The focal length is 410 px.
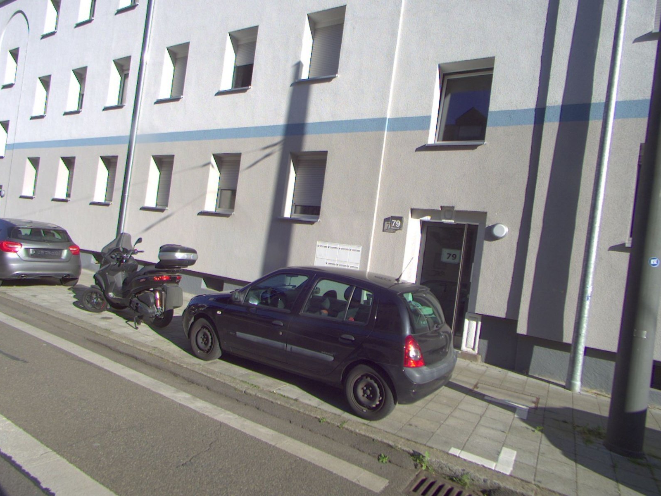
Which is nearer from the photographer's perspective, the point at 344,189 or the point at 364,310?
the point at 364,310

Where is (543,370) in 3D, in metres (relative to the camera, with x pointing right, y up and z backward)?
(3.43, -1.91, -6.60)

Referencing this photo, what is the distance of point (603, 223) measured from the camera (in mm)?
6273

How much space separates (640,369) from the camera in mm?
4034

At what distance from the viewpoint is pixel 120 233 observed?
40.8 feet

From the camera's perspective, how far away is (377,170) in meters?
8.24

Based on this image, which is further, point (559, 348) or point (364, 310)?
point (559, 348)

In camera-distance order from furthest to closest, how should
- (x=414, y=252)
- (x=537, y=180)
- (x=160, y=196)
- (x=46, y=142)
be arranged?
(x=46, y=142), (x=160, y=196), (x=414, y=252), (x=537, y=180)

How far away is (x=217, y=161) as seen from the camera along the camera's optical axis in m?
10.8

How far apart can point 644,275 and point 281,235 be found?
6.71m

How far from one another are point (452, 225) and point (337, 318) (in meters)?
3.84

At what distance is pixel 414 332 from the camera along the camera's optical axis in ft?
13.4

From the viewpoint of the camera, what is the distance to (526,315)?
6.69 metres

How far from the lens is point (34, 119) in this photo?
15.8 m

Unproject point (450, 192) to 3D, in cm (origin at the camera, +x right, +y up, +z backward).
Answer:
(219, 96, -752)

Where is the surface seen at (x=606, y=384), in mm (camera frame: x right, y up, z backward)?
(4143, -1971, -6174)

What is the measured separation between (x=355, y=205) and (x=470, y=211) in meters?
2.27

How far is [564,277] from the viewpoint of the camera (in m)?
6.48

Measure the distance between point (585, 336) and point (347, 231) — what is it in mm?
4472

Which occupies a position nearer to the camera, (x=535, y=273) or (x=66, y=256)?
(x=535, y=273)

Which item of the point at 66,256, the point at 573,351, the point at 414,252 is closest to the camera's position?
the point at 573,351

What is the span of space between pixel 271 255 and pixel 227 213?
216 cm

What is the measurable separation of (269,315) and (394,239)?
388cm
